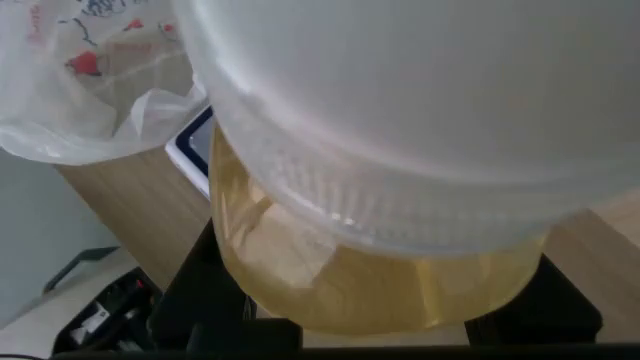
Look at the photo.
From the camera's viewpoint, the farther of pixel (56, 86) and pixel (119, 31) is pixel (119, 31).
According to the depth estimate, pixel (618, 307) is 41.0 cm from the camera.
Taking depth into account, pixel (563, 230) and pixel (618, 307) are 10.8 cm apart.
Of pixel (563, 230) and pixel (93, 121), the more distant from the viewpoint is pixel (563, 230).
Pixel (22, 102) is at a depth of 37.7 cm.
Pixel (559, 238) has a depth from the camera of 43.5 cm.
